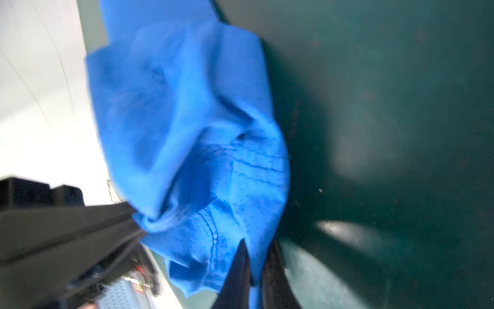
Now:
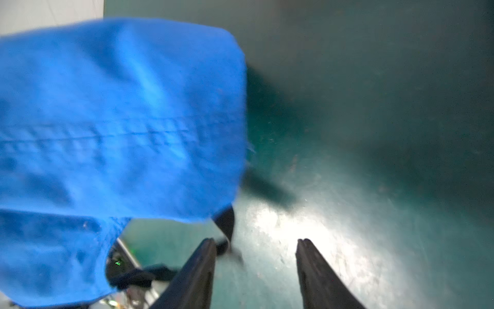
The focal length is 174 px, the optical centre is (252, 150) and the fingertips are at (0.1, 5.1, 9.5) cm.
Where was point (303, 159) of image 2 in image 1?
[307, 107]
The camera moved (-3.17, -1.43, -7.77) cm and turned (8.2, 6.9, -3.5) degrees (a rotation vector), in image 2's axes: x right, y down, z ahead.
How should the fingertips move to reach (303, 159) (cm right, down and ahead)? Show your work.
Same point in image 1: (307, 107)
Lens distortion: small, but non-square pixels can throw off triangulation
Depth ≈ 16.9 cm
Right of the camera = (x - centre x) · depth / focal length = (303 - 252) · 16.9 / 174 = 5.0 cm
Down from the camera = (y - centre y) · depth / focal length = (159 - 150) · 16.9 / 174 = 0.9 cm
Offset = (right, down, depth) - fingertips = (5.0, 0.9, 16.9) - (0.1, 5.1, 9.5) = (4.9, -4.2, 7.4) cm
If I closed now, would that point be between the fingertips? no
